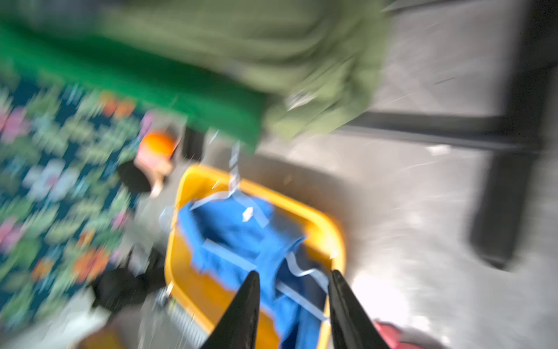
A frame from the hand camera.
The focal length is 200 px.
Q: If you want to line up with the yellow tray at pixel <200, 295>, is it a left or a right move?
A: left
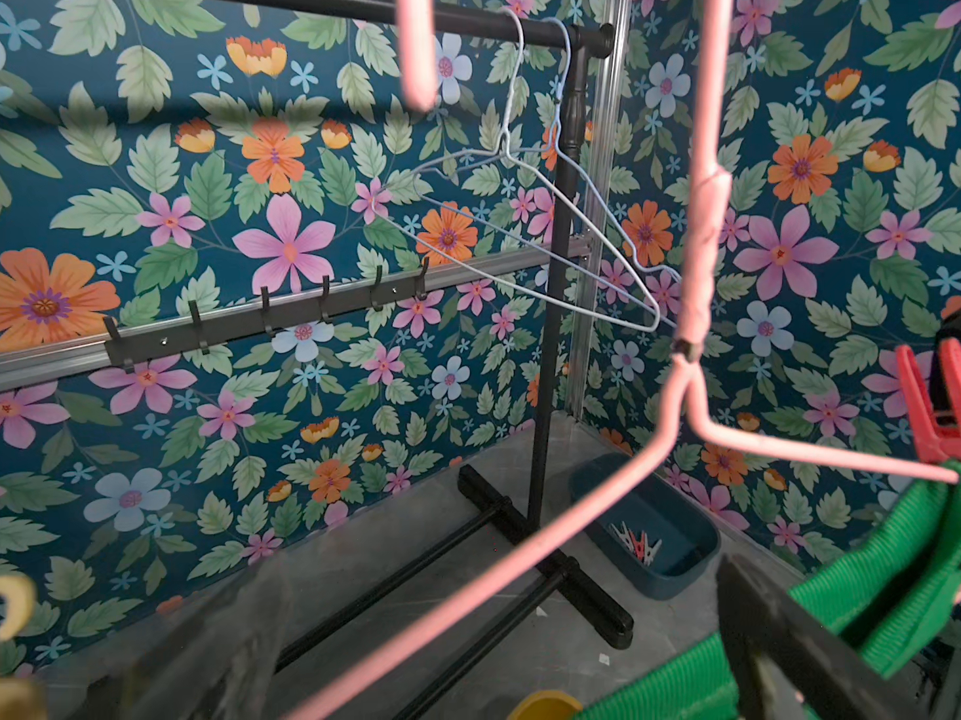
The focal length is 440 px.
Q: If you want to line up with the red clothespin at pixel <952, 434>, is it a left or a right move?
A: right
